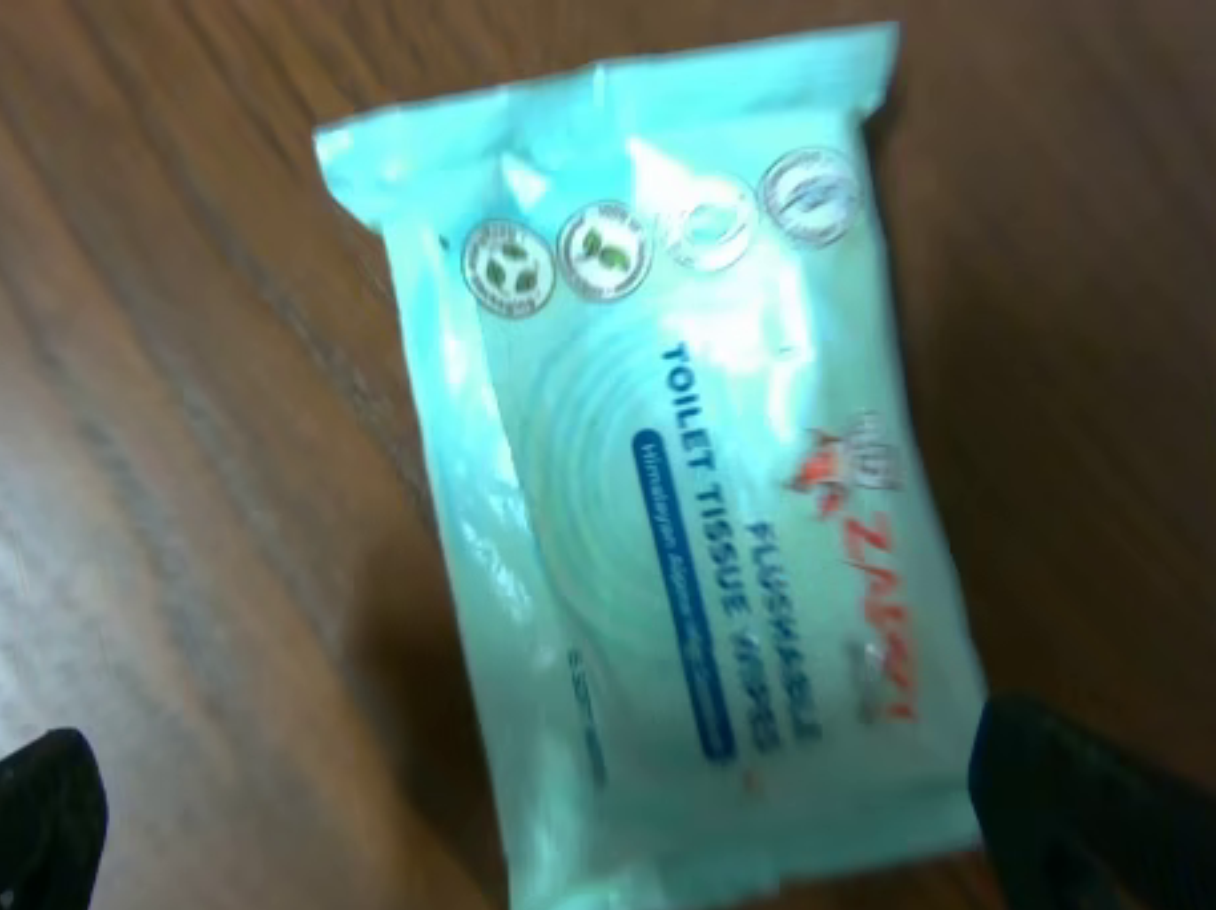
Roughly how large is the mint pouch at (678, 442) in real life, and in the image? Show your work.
Actual size ≈ 12.4 cm
Edge pixels: (600, 64), (771, 887)
Size in the image = √((771 - 600)² + (887 - 64)²) = 841 px
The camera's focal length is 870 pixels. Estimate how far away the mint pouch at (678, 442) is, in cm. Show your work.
Distance = focal length · actual size / size in the image = 870 · 12.4 / 841 = 12.8 cm
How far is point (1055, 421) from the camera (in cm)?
15.5
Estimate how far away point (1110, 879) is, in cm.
7.5
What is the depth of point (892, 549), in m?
0.129
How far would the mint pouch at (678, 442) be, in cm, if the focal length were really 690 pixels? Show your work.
Distance = focal length · actual size / size in the image = 690 · 12.4 / 841 = 10.2 cm
